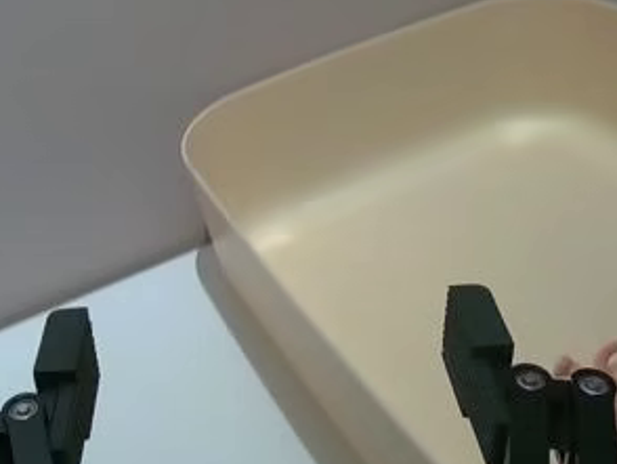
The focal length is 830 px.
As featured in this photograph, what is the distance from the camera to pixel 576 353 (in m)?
0.360

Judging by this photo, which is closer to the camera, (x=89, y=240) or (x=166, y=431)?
(x=166, y=431)

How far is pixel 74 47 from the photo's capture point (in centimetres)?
36.1

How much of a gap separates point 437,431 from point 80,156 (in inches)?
7.98

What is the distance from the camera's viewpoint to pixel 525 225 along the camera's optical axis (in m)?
0.428

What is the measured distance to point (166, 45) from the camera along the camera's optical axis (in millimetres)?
384

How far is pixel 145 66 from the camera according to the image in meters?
0.384

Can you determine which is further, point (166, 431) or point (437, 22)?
point (437, 22)

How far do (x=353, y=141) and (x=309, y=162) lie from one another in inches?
1.12

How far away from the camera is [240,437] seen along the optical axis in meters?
0.344

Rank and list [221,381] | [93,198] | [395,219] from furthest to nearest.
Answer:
[395,219], [93,198], [221,381]

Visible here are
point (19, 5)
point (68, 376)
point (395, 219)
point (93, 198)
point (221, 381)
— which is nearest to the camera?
point (68, 376)

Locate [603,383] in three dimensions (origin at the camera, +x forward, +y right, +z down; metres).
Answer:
(0.162, 0.054, 0.028)

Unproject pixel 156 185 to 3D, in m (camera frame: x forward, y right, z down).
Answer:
(0.419, -0.078, -0.024)

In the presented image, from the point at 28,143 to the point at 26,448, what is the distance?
250 millimetres

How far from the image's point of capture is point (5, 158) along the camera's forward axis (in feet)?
1.215

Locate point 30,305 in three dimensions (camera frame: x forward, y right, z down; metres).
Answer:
(0.411, -0.141, 0.037)

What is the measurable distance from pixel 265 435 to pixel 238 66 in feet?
0.588

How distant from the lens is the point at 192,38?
1.278ft

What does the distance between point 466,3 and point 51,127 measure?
24.1cm

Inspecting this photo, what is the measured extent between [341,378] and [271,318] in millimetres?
68

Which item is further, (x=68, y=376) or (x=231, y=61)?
(x=231, y=61)

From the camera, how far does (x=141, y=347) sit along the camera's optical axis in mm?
389
